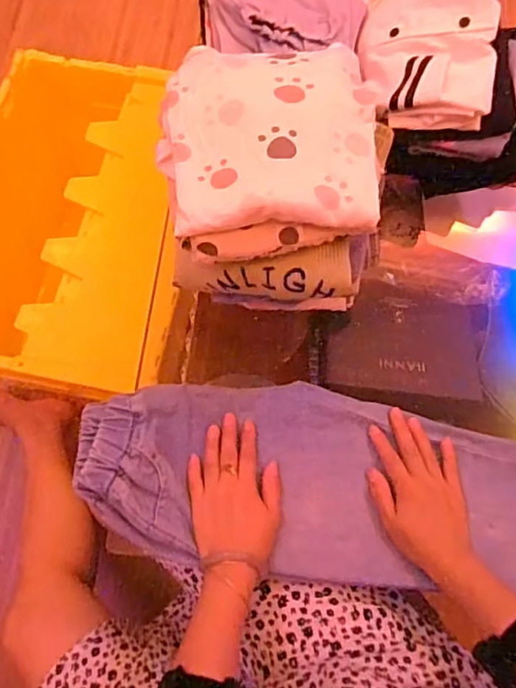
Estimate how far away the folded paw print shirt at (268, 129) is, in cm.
47.4
